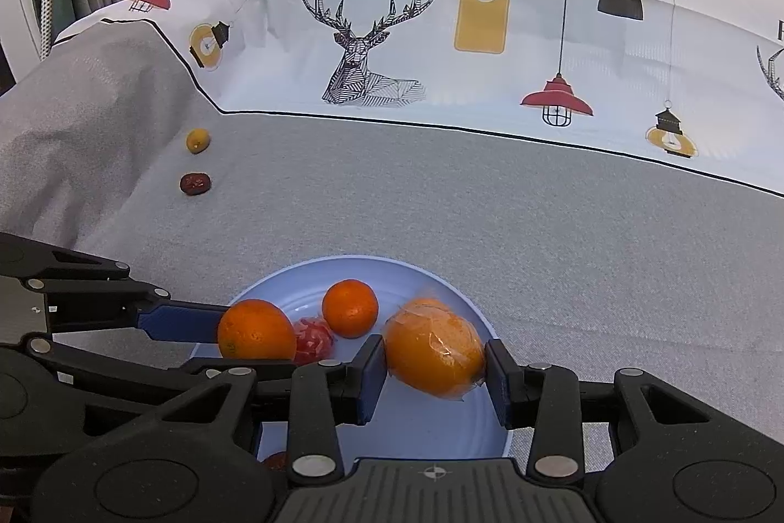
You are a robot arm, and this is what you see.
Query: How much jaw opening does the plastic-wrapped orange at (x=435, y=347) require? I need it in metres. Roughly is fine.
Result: Around 0.04 m.
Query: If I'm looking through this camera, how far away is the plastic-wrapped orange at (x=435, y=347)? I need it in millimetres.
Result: Around 131 mm.
